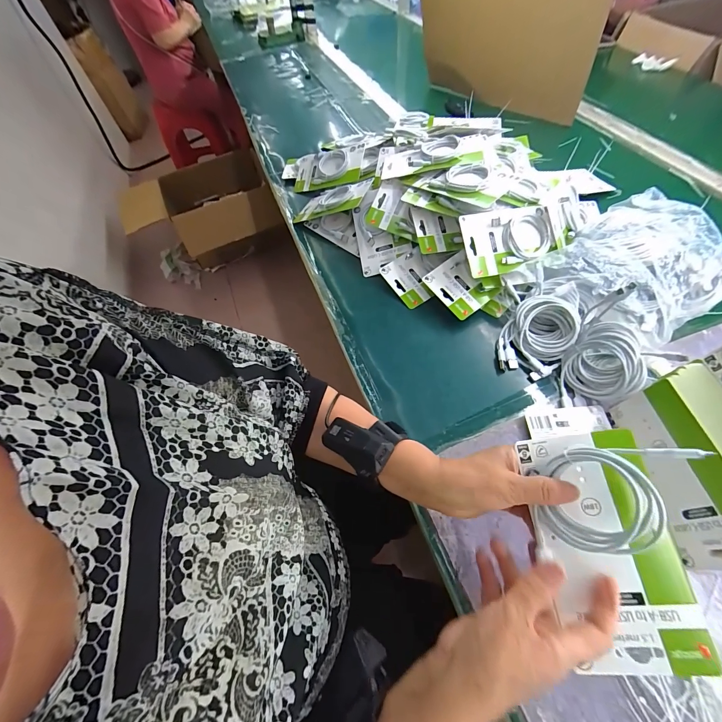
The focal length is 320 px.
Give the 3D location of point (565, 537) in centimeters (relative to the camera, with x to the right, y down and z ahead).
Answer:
(17.2, 14.8, 26.9)

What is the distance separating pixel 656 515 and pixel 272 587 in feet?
0.958

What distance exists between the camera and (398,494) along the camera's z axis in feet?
1.090

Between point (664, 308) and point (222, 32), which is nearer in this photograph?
point (664, 308)

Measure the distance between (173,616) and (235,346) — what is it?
0.224 meters

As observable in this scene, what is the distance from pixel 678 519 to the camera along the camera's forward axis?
1.130ft

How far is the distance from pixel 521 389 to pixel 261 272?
5.247 ft

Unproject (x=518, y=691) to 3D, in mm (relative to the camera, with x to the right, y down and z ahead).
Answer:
(105, 219, 212)

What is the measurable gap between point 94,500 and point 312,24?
2063mm

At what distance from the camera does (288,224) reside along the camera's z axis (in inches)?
28.50

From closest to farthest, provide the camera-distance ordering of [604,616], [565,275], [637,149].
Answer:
1. [604,616]
2. [565,275]
3. [637,149]

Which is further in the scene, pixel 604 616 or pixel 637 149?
pixel 637 149

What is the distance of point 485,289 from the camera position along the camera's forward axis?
53.4cm

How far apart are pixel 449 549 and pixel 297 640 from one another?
19.0 cm

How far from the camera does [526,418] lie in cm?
43.9

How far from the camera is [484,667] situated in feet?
0.706

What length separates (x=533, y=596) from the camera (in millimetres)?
238

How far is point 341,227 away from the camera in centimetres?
67.3

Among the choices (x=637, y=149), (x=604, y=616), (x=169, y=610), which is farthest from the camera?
(x=637, y=149)

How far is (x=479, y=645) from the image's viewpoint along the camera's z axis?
0.738 feet

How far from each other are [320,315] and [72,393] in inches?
66.56

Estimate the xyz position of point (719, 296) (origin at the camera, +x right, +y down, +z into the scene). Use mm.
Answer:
(525, -95, 469)
